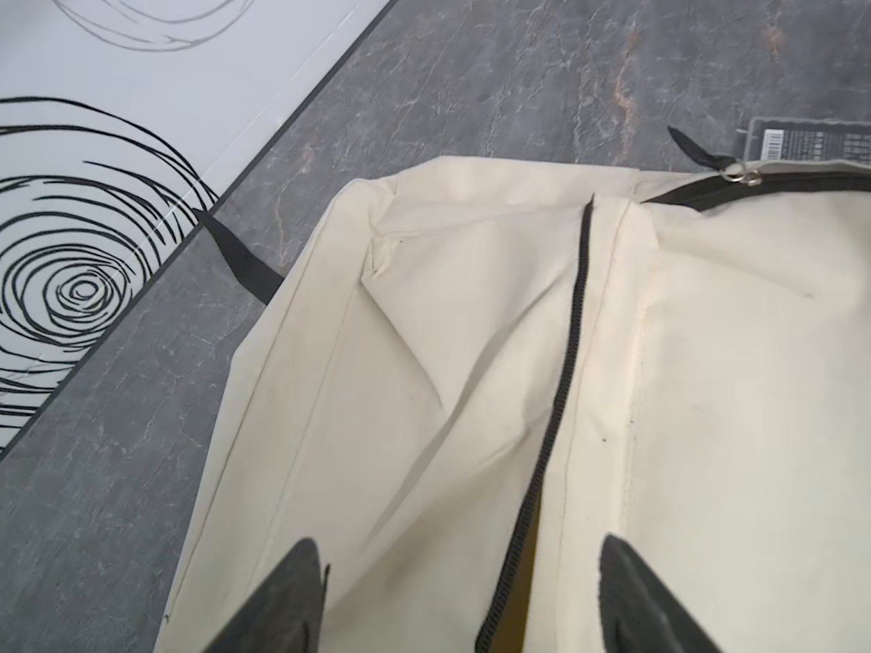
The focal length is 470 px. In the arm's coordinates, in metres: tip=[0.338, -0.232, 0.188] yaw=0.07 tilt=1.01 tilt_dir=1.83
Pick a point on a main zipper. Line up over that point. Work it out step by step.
Main zipper: at (525, 518)
Where the gripper would land: (540, 562)
Gap right in the image ≈ -0.004 m
Gap up in the image ≈ 0.014 m
Image right, in the arm's axes = (cos(yaw), sin(yaw)) = (cos(0.07), sin(0.07)) = (0.998, 0.070)
Image up, in the arm's axes = (-sin(yaw), cos(yaw)) = (-0.070, 0.998)
Move = gap right × image right + gap up × image up = -0.004 × (0.998, 0.070) + 0.014 × (-0.070, 0.998) = (-0.005, 0.014) m
Target = tip + move = (0.338, -0.232) + (-0.005, 0.014) = (0.333, -0.218) m
Length of the move = √((-0.005)² + 0.014²) = 0.015 m
Lined up to begin with (within 0.02 m)? 0.015 < 0.02, so yes
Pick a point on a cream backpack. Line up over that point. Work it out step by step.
Cream backpack: at (664, 437)
Where the gripper would land: (540, 562)
Gap right in the image ≈ 0.056 m
Gap up in the image ≈ 0.047 m
Image right, in the arm's axes = (cos(yaw), sin(yaw)) = (cos(0.07), sin(0.07)) = (0.998, 0.070)
Image up, in the arm's axes = (-sin(yaw), cos(yaw)) = (-0.070, 0.998)
Move = gap right × image right + gap up × image up = 0.056 × (0.998, 0.070) + 0.047 × (-0.070, 0.998) = (0.053, 0.051) m
Target = tip + move = (0.338, -0.232) + (0.053, 0.051) = (0.391, -0.181) m
Length of the move = √(0.053² + 0.051²) = 0.074 m
Lined up to begin with (within 0.02 m)? 0.074 ≥ 0.02, so no
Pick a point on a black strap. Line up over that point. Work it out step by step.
Black strap: at (259, 280)
Where the gripper would land: (540, 562)
Gap right in the image ≈ -0.234 m
Gap up in the image ≈ 0.203 m
Image right, in the arm's axes = (cos(yaw), sin(yaw)) = (cos(0.07), sin(0.07)) = (0.998, 0.070)
Image up, in the arm's axes = (-sin(yaw), cos(yaw)) = (-0.070, 0.998)
Move = gap right × image right + gap up × image up = -0.234 × (0.998, 0.070) + 0.203 × (-0.070, 0.998) = (-0.248, 0.186) m
Target = tip + move = (0.338, -0.232) + (-0.248, 0.186) = (0.090, -0.046) m
Length of the move = √((-0.248)² + 0.186²) = 0.310 m
Lined up to begin with (within 0.02 m)? 0.310 ≥ 0.02, so no
